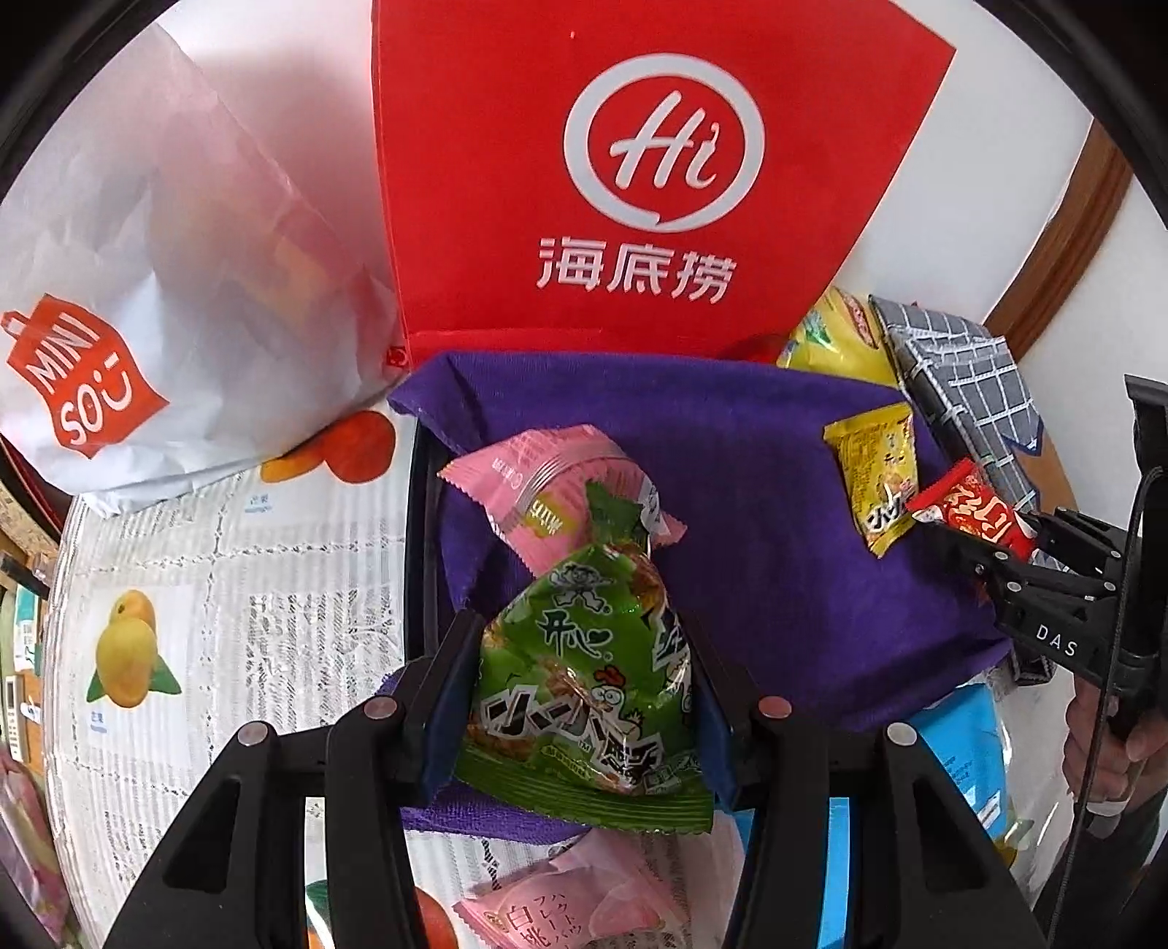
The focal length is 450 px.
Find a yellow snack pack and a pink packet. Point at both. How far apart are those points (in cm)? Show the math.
Yellow snack pack: at (874, 443), depth ≈ 22.1 cm
Pink packet: at (529, 479), depth ≈ 15.7 cm
Difference across the image ≈ 19.4 cm
Depth difference = 22.1 - 15.7 = 6.4 cm
Straight-line distance = sqrt(difference across the image^2 + depth difference^2) = sqrt(19.4^2 + 6.4^2) = 20.4 cm
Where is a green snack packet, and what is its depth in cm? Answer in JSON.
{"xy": [582, 729], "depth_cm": 8.5}
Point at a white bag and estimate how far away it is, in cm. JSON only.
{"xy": [241, 347], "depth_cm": 14.2}
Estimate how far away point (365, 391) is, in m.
0.228
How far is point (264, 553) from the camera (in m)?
0.180
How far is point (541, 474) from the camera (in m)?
0.157
